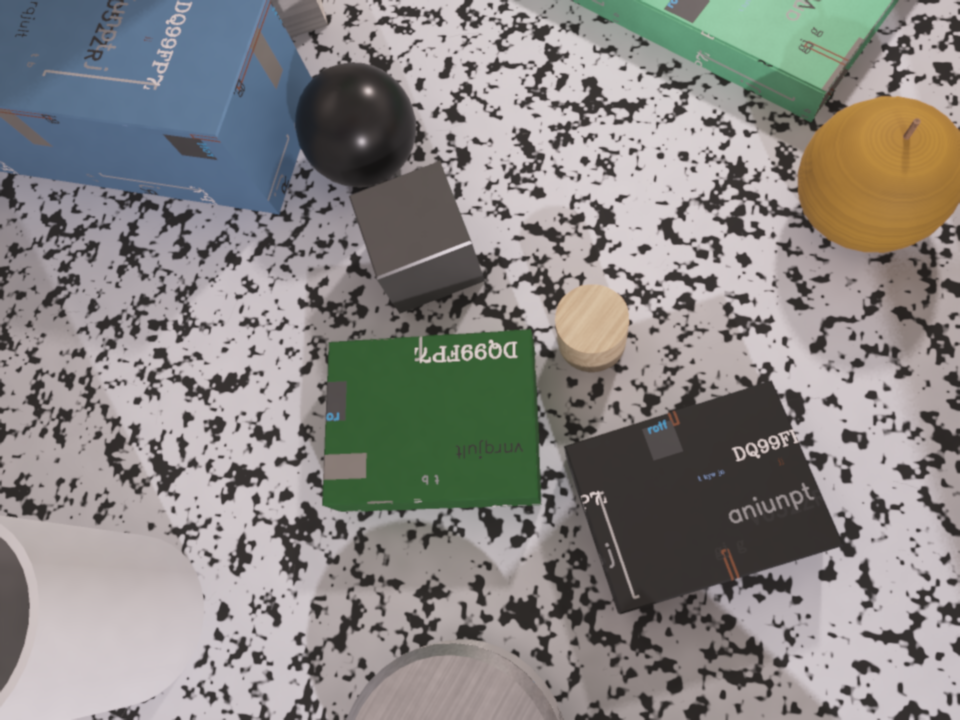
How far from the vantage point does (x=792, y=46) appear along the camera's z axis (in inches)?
13.96

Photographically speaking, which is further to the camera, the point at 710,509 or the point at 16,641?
the point at 16,641

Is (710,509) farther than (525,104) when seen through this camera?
No

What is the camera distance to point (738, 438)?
11.87 inches

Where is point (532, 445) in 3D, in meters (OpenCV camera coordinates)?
(0.021, 0.035, 0.313)

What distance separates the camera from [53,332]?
1.278 feet

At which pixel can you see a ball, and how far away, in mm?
(355, 124), 340 mm

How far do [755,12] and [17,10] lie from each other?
13.60 inches

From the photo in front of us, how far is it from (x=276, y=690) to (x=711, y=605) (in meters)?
0.183

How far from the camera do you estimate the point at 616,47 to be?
39.4cm

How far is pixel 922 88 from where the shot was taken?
0.365 metres

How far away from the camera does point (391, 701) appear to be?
0.931ft

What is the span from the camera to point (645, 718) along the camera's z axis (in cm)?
30.2

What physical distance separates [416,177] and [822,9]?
205 millimetres

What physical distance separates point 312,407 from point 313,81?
5.84 inches

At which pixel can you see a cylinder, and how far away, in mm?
(592, 327), 322 mm

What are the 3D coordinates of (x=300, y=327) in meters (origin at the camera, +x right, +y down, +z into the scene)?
(-0.086, -0.016, 0.372)

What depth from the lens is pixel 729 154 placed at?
1.207 feet
